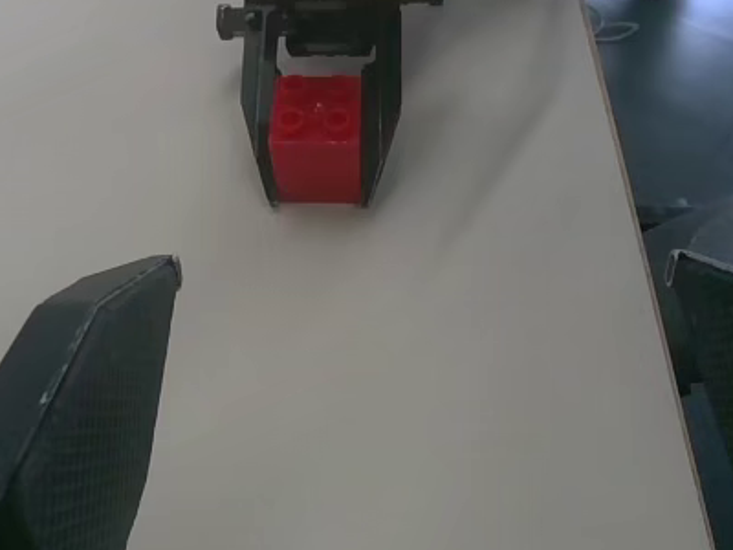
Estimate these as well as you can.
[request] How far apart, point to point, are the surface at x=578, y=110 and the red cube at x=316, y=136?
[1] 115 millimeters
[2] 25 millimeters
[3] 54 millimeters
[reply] [1]
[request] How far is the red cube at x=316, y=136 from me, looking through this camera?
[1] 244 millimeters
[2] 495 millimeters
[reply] [1]
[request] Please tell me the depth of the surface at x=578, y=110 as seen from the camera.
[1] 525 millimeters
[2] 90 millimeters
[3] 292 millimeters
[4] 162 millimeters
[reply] [3]
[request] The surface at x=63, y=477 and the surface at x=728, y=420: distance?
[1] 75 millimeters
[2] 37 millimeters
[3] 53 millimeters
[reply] [1]
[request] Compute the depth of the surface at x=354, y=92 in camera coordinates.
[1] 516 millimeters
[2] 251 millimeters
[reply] [2]
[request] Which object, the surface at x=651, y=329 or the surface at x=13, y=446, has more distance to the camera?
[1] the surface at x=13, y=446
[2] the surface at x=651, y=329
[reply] [2]
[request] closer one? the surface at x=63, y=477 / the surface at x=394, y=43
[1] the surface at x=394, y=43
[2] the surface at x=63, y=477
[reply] [2]
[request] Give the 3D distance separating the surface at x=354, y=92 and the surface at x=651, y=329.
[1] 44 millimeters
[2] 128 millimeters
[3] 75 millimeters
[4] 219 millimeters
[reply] [2]
